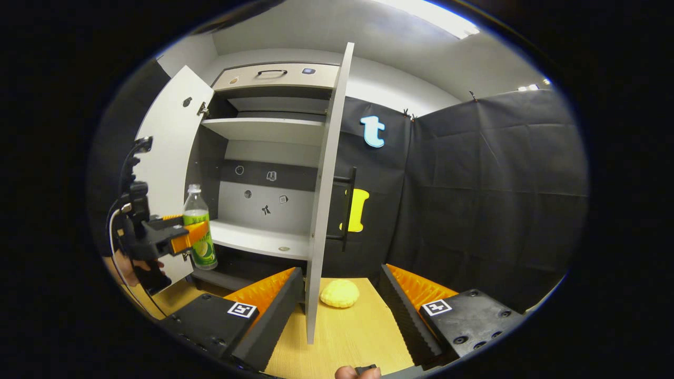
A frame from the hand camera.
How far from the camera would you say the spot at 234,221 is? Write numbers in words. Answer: Six hundred ninety-six millimetres
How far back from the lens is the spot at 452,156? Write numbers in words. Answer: Seven hundred ninety-seven millimetres
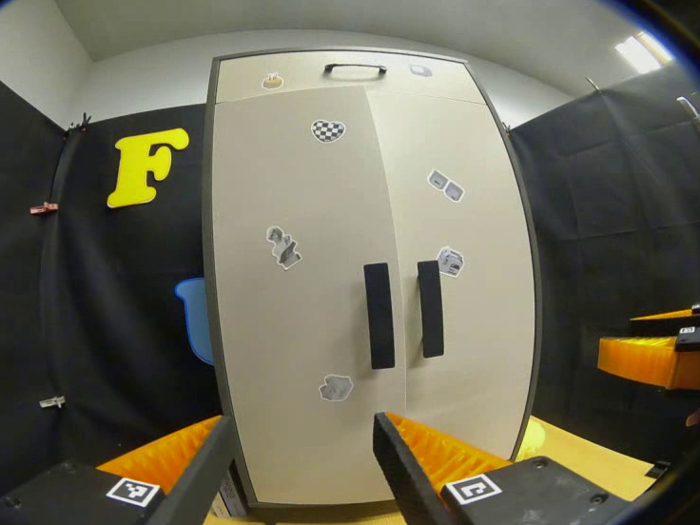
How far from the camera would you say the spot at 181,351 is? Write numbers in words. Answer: Eight hundred thirty-nine millimetres
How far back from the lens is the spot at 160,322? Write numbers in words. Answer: Eight hundred twenty-seven millimetres
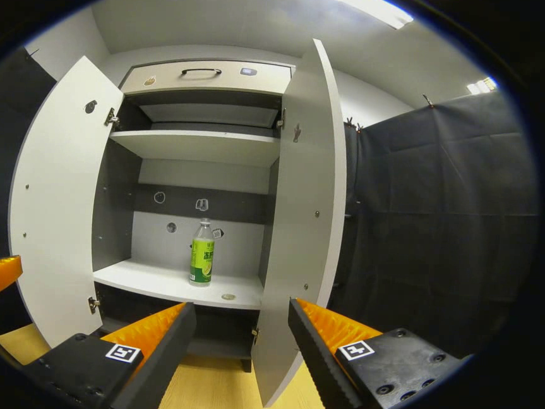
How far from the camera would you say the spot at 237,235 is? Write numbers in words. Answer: Seven hundred seventeen millimetres
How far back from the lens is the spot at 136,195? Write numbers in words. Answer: Six hundred thirty-three millimetres
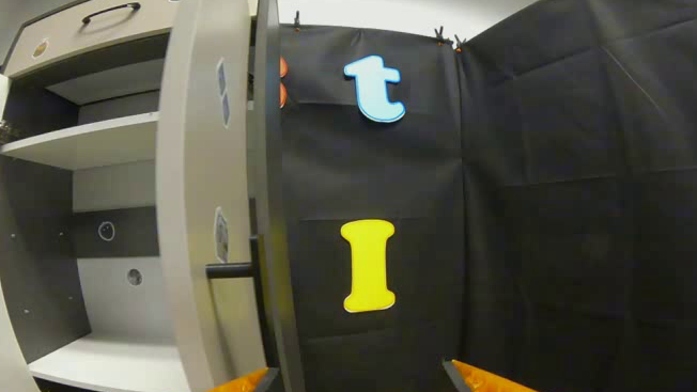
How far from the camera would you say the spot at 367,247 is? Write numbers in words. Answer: One thousand thirty-four millimetres
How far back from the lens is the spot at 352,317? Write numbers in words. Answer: One thousand seven millimetres
